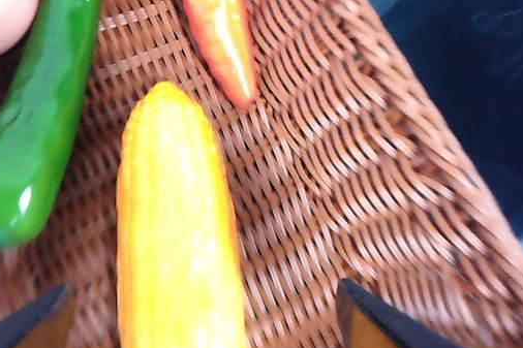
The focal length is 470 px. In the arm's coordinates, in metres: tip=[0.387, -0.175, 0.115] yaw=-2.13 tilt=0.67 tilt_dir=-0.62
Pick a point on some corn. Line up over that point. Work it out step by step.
Corn: at (179, 275)
Going straight down, the gripper lands at: (204, 302)
Error right in the image: about -0.009 m
Error up in the image: about 0.010 m
Image right, in the arm's axes = (cos(yaw), sin(yaw)) = (cos(-2.13), sin(-2.13)) = (-0.531, -0.848)
Image up, in the arm's axes = (-sin(yaw), cos(yaw)) = (0.848, -0.531)
Move = error right * image right + error up * image up = -0.009 * (-0.531, -0.848) + 0.010 * (0.848, -0.531) = (0.013, 0.002) m
New position = tip + move = (0.387, -0.175) + (0.013, 0.002) = (0.400, -0.173) m
Distance to move = sqrt(0.013^2 + 0.002^2) = 0.013 m
Lined up already (within 0.02 m)? 0.013 < 0.02, so yes
